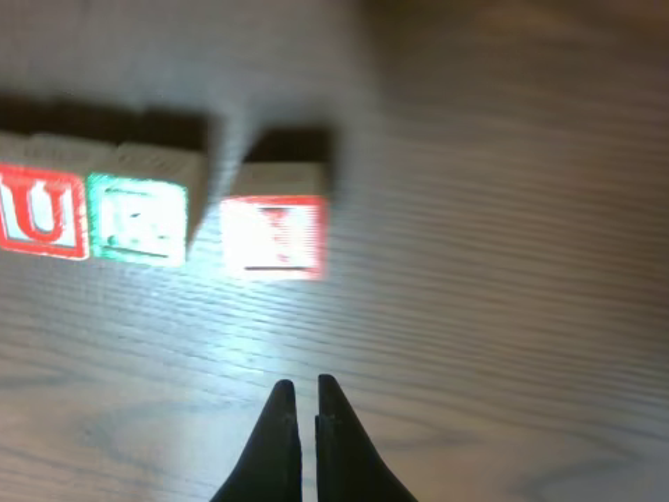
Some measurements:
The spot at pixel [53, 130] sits 14.8 cm from the camera.
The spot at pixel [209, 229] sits 17.1 cm from the camera.
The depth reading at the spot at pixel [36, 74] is 13.9 cm.
